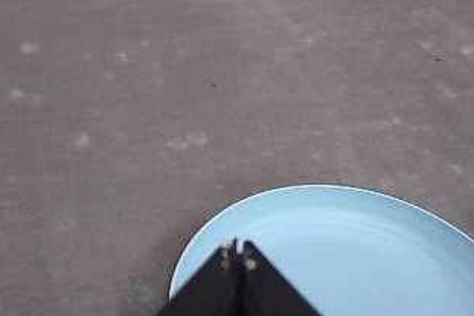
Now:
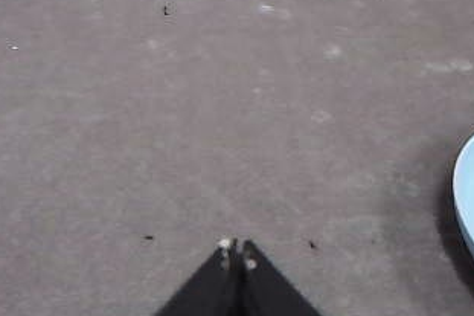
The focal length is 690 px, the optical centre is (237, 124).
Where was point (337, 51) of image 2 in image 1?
[85, 139]
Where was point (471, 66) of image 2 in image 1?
[206, 138]
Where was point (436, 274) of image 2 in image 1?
out of view
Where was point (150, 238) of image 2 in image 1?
out of view
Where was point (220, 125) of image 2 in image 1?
out of view
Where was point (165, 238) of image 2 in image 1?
out of view
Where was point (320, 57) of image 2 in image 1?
[69, 149]
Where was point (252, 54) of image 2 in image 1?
[1, 157]
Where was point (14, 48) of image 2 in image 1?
out of view
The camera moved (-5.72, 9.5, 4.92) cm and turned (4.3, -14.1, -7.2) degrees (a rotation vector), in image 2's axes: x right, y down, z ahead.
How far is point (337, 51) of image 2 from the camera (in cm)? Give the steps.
Match in image 1: (85, 139)
Lens distortion: small
Corrected for the turn = (85, 139) rotated by (-4.3, 14.1, 7.2) degrees = (253, 182)
Disparity in y = 182 - 51 = 131 px
Pixels from centre = 182 - 124 = 58 px
Depth = (focal length × move down - pixels from centre × move ahead) / disparity = (690 × 9.5 - 58 × 4.92) / 131 = (6555 - 285.36) / 131 = 6269.64 / 131 = 47.9 cm
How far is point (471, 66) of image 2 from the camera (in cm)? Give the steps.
Match in image 1: (206, 138)
Lens distortion: small
Corrected for the turn = (206, 138) rotated by (-4.3, 14.1, 7.2) degrees = (373, 198)
Disparity in y = 198 - 66 = 132 px
Pixels from centre = 198 - 124 = 74 px
Depth = (focal length × move down - pixels from centre × move ahead) / disparity = (690 × 9.5 - 74 × 4.92) / 132 = (6555 - 364.08) / 132 = 6190.92 / 132 = 46.9 cm
